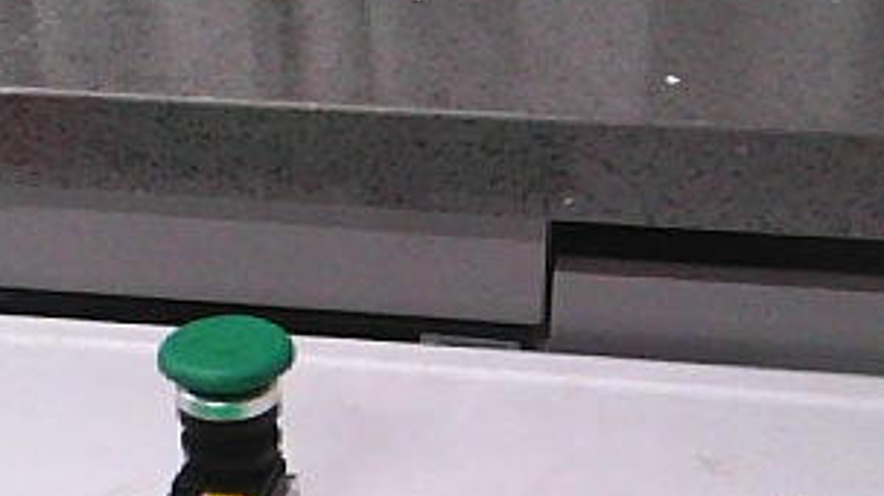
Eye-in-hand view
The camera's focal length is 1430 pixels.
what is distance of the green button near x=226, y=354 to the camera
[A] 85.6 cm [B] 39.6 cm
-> [B] 39.6 cm
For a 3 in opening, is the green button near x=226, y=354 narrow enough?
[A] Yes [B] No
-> [A] Yes
